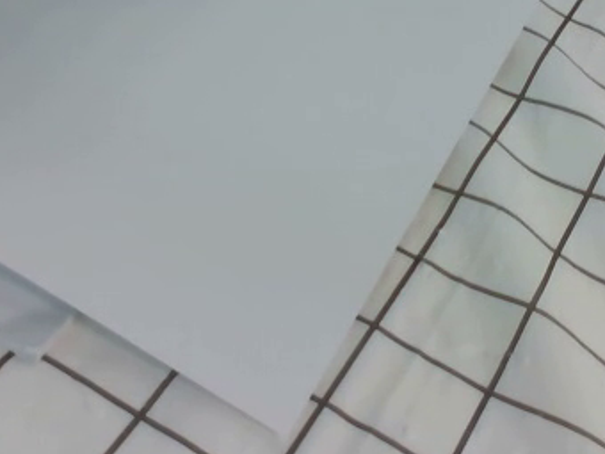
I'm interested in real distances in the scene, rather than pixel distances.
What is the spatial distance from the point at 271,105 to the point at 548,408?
168 millimetres

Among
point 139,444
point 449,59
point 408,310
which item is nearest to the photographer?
point 139,444

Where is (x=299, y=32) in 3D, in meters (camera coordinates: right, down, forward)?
(-0.001, -0.088, 0.485)

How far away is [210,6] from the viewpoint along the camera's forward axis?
484 mm

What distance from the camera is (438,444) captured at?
0.373 meters

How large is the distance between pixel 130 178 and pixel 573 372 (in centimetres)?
18.2

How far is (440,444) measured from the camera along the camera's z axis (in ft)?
1.226

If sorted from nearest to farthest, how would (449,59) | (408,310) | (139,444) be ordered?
1. (139,444)
2. (408,310)
3. (449,59)

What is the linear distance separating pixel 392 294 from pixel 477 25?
0.168 m

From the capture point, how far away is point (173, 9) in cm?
47.8

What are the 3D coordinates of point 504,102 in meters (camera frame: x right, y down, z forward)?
(0.093, -0.057, 0.492)

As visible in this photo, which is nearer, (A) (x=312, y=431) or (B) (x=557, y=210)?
(A) (x=312, y=431)

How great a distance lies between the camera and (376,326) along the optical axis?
40.1cm

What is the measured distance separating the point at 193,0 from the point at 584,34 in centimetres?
19.9

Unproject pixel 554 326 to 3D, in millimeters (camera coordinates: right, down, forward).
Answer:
(97, 38, 413)

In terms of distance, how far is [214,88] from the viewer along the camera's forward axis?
45.3 cm

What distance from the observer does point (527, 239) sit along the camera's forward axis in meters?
0.440

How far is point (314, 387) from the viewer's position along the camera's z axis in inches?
14.81

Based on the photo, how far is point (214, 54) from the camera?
0.465m

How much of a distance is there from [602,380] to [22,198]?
0.224m

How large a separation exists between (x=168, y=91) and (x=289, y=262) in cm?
9.5

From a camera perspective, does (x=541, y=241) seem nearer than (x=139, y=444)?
No

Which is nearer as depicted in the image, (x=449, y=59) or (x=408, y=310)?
(x=408, y=310)
